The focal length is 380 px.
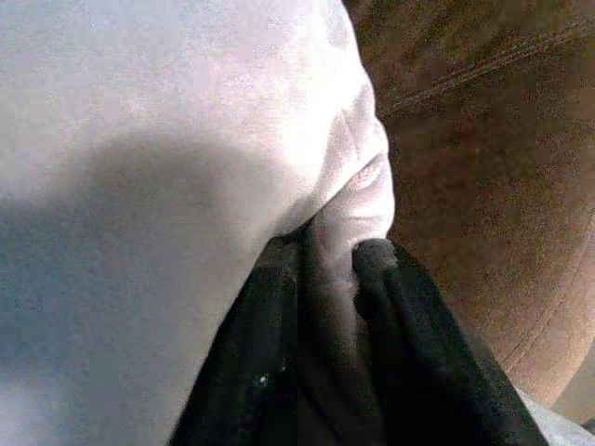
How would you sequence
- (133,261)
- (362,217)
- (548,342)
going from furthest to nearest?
(548,342), (362,217), (133,261)

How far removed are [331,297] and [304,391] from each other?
0.020m

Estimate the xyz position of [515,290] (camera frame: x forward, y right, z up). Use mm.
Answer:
(271, 159, -52)

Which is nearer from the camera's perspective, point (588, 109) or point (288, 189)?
point (288, 189)

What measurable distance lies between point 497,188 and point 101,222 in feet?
0.974

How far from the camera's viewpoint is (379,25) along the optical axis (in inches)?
12.95

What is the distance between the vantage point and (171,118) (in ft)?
0.241

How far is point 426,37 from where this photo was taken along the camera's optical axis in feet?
1.049

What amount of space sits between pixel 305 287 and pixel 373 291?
0.67 inches

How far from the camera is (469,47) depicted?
1.020ft

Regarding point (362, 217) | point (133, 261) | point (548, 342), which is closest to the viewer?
point (133, 261)

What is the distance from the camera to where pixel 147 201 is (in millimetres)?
70

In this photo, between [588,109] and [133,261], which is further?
[588,109]

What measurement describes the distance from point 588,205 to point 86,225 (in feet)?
1.070

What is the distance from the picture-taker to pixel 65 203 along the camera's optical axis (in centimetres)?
6.6

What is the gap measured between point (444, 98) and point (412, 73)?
3.7cm

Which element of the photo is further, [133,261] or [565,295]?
[565,295]

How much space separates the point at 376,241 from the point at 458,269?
23.0 centimetres

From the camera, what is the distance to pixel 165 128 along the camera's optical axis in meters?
0.073

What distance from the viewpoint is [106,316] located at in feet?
0.212

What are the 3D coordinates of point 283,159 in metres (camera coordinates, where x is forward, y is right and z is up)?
(0.085, -0.003, 0.014)

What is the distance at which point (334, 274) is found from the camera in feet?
0.272

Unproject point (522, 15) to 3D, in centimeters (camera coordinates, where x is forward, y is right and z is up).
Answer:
(29.5, 17.9, 16.3)
